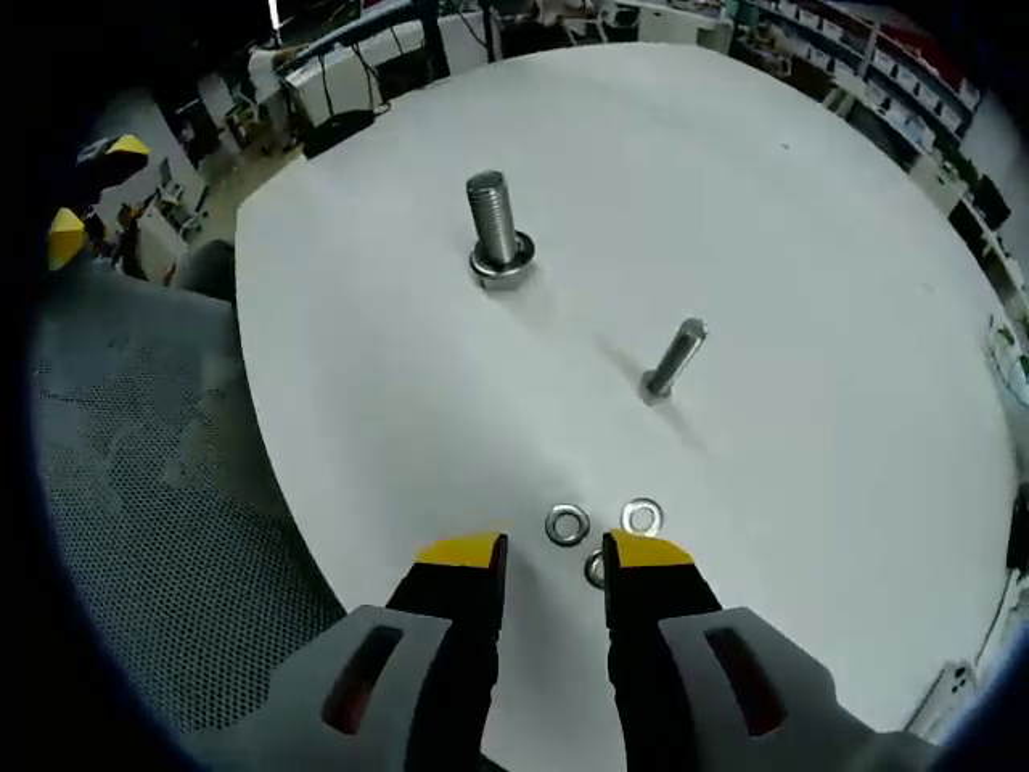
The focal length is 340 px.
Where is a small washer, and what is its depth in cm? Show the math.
Pixel: (566, 510)
Opposite edges: (545, 525), (589, 525)
Size in pixels = 589 − 545 = 44 px
True size ≈ 1.9 cm
Distance = focal length × true size ÷ size in pixels = 340 × 1.9 ÷ 44 = 14.7 cm
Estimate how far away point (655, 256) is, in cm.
19.3
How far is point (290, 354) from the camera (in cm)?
18.4
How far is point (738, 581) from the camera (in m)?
0.123
